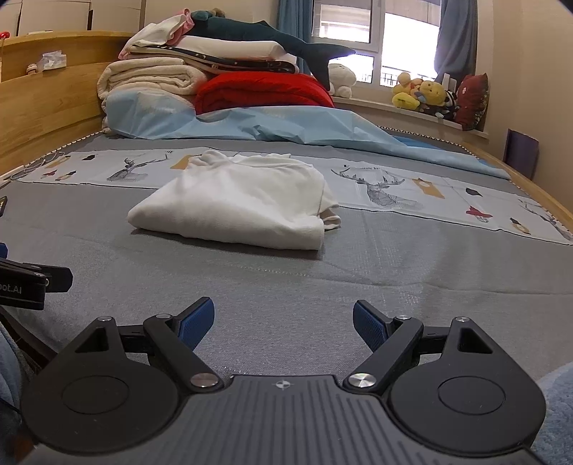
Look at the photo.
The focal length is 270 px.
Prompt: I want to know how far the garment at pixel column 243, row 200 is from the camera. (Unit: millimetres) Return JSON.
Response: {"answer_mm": 352}

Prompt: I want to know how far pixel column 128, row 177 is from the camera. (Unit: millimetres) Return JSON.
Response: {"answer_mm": 557}

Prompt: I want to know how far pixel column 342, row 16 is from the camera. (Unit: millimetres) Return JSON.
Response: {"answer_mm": 1658}

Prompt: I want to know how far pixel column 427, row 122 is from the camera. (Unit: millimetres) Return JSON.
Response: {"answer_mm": 1272}

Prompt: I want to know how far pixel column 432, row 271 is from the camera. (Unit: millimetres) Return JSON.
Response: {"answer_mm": 312}

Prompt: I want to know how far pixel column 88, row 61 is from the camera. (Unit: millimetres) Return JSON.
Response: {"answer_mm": 855}

